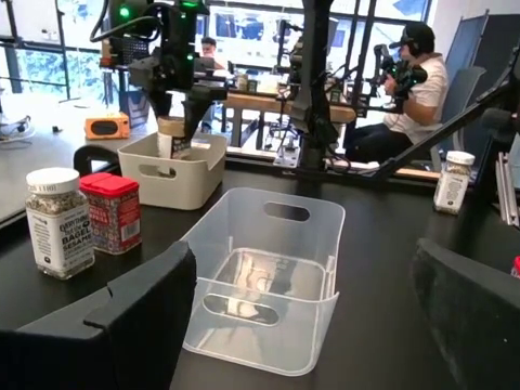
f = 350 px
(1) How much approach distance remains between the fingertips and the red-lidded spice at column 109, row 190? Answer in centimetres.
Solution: 28.8 centimetres
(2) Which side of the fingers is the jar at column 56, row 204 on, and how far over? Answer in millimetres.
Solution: 226 millimetres left
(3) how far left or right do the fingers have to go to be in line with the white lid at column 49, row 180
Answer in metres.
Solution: 0.232 metres left
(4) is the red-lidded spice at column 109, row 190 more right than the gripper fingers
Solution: No
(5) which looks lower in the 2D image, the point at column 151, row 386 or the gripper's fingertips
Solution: The point at column 151, row 386
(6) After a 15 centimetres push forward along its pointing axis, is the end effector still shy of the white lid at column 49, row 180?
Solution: Yes
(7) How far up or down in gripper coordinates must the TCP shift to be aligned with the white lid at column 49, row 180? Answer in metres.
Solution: 0.046 metres down
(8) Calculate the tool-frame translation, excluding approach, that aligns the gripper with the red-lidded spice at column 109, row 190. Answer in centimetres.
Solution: 19.8 centimetres left; 7.4 centimetres down
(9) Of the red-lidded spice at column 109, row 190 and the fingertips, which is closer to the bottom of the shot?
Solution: The fingertips
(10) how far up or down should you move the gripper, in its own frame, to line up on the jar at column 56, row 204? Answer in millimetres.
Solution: 69 millimetres down
